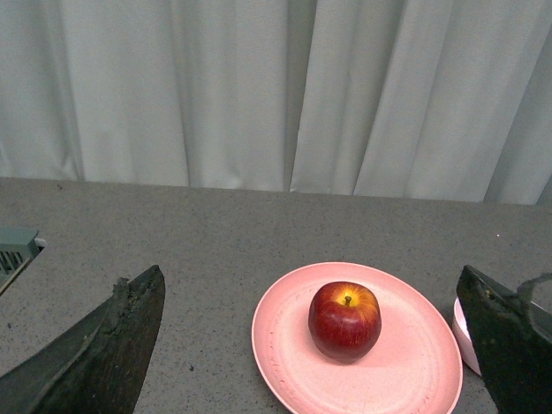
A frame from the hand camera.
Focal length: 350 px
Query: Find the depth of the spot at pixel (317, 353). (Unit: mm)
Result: It's about 390 mm away.
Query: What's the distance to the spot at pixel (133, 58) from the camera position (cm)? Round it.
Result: Roughly 57 cm.
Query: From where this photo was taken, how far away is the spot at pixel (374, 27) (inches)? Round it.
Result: Depth: 22 in.
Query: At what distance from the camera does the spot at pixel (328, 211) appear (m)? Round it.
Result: I'd say 0.65 m.
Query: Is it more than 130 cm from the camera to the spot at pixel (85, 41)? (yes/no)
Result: No.
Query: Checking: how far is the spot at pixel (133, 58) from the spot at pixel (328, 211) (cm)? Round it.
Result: I'd say 42 cm.
